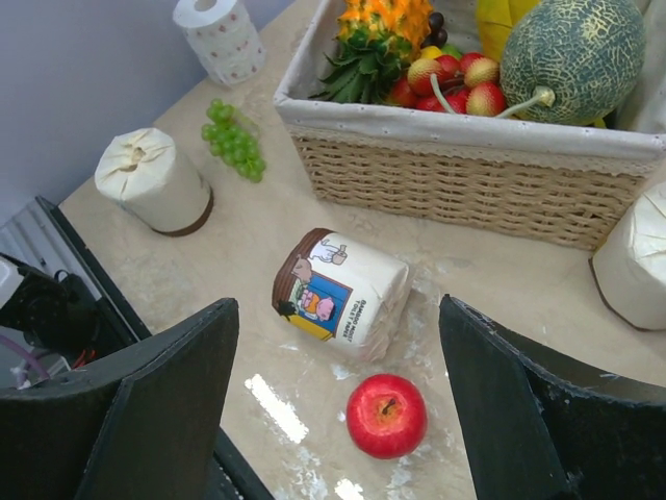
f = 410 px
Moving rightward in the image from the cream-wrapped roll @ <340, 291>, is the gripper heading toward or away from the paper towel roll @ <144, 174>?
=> away from
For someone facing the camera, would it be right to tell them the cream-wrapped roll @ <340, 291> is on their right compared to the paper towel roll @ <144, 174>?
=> no
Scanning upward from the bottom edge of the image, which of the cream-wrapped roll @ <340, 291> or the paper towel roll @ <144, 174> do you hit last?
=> the paper towel roll
